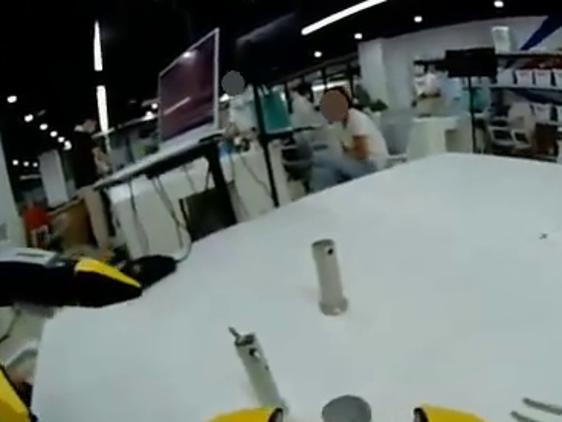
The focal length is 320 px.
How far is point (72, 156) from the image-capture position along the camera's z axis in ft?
9.899

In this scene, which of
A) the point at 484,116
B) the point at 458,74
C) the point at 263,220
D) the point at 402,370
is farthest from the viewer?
the point at 484,116

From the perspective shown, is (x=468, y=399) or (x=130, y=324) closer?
(x=468, y=399)

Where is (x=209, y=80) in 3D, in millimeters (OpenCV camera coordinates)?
(-163, -290, 665)

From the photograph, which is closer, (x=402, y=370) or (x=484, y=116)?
(x=402, y=370)

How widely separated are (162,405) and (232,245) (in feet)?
1.059

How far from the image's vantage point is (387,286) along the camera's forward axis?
0.296m

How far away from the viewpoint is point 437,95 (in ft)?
13.116

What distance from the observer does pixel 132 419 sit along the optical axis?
0.636 ft

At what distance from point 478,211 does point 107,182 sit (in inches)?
26.37

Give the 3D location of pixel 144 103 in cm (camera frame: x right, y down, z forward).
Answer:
(-238.1, -190.3, 502.5)

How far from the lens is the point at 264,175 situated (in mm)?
2183

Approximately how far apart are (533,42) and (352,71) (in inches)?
137.49

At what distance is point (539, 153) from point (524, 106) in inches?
31.10

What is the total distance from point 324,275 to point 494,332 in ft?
0.485

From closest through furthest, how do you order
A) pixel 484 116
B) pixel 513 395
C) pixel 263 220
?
pixel 513 395
pixel 263 220
pixel 484 116

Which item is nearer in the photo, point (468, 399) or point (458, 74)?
point (468, 399)

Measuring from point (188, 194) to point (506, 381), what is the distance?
199.4cm

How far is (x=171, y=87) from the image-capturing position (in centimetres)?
82.0

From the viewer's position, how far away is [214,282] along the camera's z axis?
0.397 metres

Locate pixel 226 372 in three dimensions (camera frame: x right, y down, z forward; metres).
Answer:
(-0.047, 0.124, 0.231)

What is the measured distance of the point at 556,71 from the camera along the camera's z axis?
3132 mm

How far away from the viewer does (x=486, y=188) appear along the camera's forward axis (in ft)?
1.769
